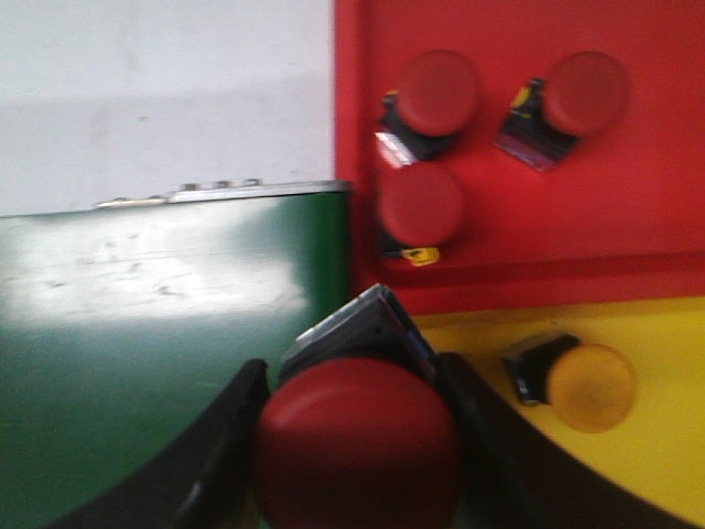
Prompt: Estimate how far from the lens the point at x=307, y=193 is. Tell me briefly.
Response: Around 242 mm.

Prompt: Say whether the point at x=258, y=402 is located less than 50 mm from the camera that shot this. Return a boolean.
Response: false

Prompt: Is the point at x=201, y=129 farther from the camera than the point at x=552, y=490, or is it the other way around? Answer in a sentence.
Response: The point at x=201, y=129 lies farther out.

Prompt: Which would the camera see as farther away: the point at x=32, y=27 or the point at x=481, y=493? Answer in a sentence.
Response: The point at x=32, y=27 is the farther one.

